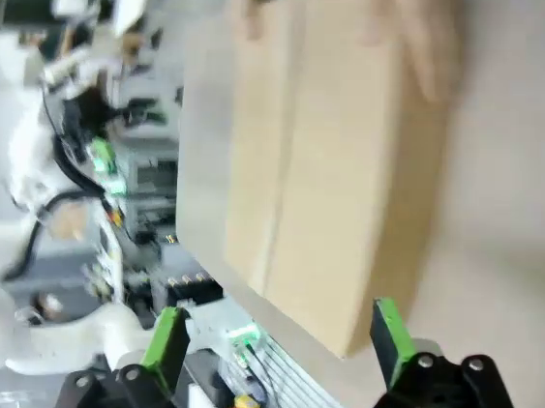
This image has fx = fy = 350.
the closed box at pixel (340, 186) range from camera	12 inches.
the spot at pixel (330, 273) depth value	12 inches.
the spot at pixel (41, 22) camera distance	133 inches.
